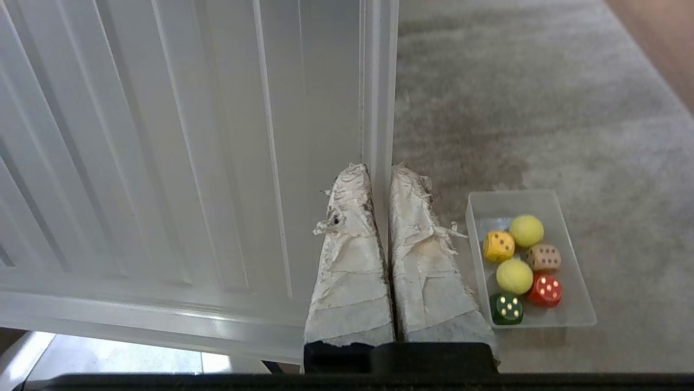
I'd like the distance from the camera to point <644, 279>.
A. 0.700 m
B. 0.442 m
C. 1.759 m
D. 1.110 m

A

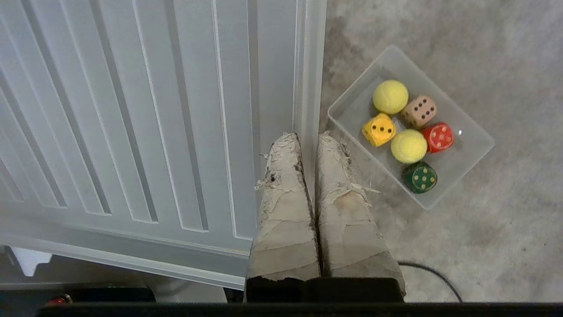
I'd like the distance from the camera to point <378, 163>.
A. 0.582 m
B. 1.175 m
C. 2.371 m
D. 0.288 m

A

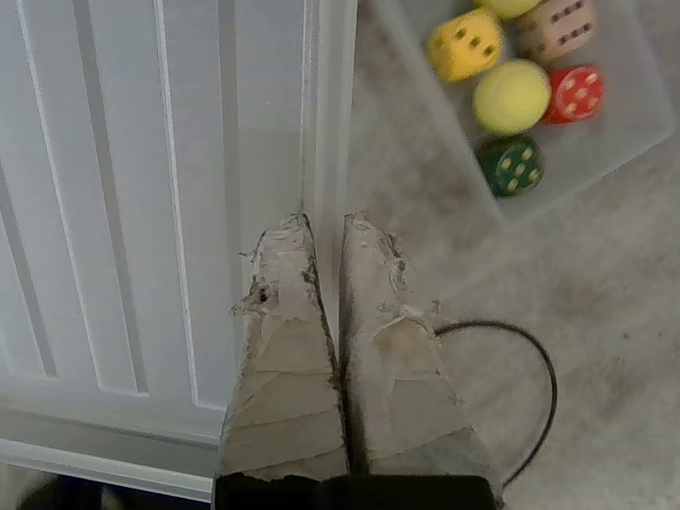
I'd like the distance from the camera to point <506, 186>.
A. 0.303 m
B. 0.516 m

B

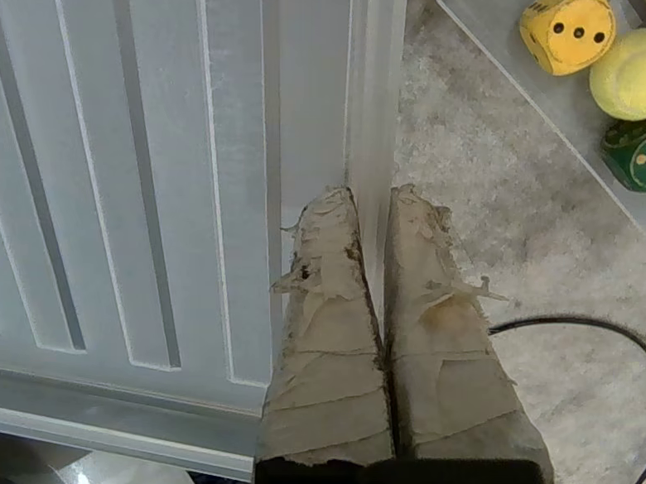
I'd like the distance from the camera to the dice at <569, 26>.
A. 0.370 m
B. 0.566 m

A

